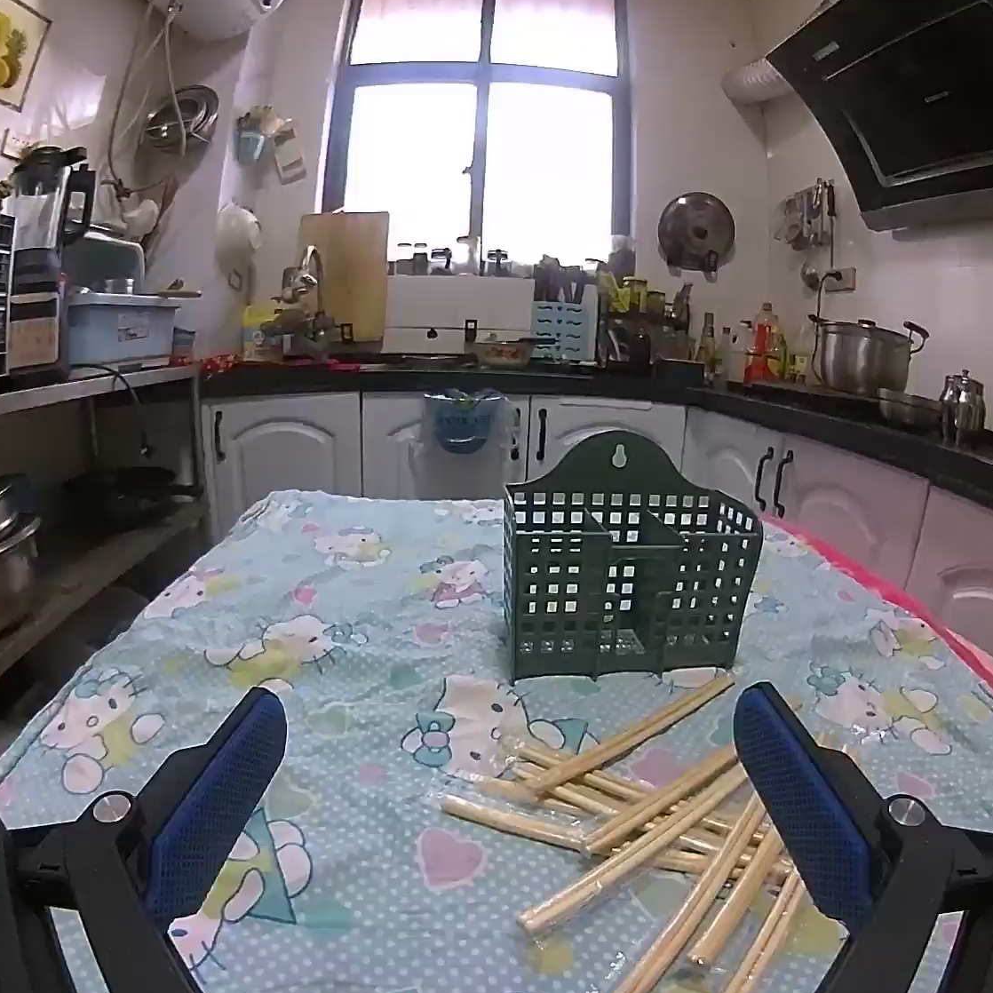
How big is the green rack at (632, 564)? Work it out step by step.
True size ≈ 17.4 cm
Edges: (629, 432), (637, 670)
Size in the image = √((637 − 629)² + (670 − 432)²) = 238 px
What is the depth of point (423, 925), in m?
0.182
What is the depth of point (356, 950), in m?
0.166
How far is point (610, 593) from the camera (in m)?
0.354
